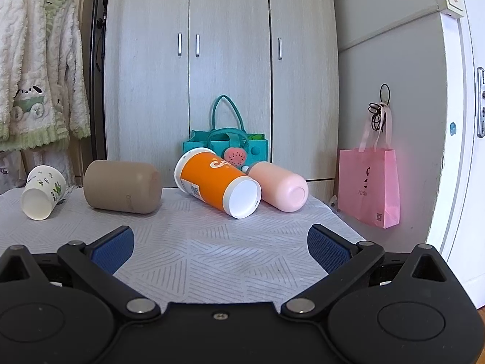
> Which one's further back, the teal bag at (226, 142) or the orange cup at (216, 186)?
The teal bag is the farther one.
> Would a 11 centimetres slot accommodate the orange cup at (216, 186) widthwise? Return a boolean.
true
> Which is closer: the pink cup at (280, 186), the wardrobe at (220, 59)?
The pink cup is the nearer one.
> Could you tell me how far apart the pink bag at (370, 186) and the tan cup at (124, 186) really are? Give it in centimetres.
About 81.4 centimetres, straight-line.
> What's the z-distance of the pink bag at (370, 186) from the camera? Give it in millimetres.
Close to 836 millimetres.
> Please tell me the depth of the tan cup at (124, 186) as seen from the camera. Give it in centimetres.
Depth: 35.9 centimetres.
